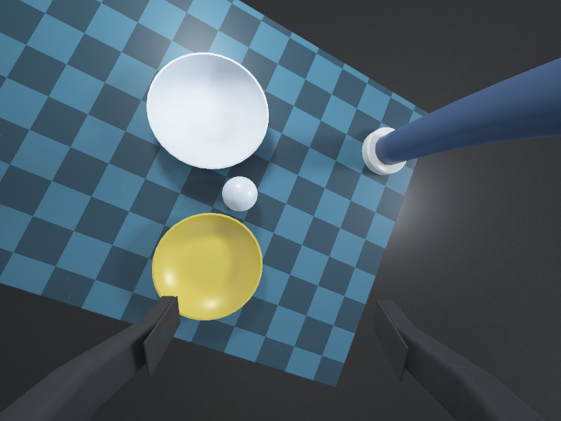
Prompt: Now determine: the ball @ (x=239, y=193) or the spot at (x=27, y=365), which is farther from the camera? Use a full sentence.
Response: In this photo, of the ball @ (x=239, y=193) and the spot at (x=27, y=365), the more distant one is the spot at (x=27, y=365).

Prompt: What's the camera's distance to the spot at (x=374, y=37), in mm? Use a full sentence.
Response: From the viewpoint of this photo, the spot at (x=374, y=37) is 1382 millimetres away.

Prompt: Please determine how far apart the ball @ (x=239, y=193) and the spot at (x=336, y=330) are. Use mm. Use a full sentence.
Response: The estimated distance from the spot at (x=336, y=330) to the ball @ (x=239, y=193) is 313 millimetres.

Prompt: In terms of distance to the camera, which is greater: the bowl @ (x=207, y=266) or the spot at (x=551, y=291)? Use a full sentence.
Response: In terms of distance to the camera, between the bowl @ (x=207, y=266) and the spot at (x=551, y=291) the larger belongs to the spot at (x=551, y=291).

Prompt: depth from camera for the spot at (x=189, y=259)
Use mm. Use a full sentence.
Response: Seen from the camera, the spot at (x=189, y=259) lies at a depth of 396 millimetres.

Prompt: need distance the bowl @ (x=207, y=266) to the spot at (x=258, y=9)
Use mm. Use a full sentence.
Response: In the real scene, the bowl @ (x=207, y=266) and the spot at (x=258, y=9) are separated by 1410 millimetres, point to point.

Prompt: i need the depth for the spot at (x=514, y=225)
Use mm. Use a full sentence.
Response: From the viewpoint of this photo, the spot at (x=514, y=225) is 1556 millimetres away.

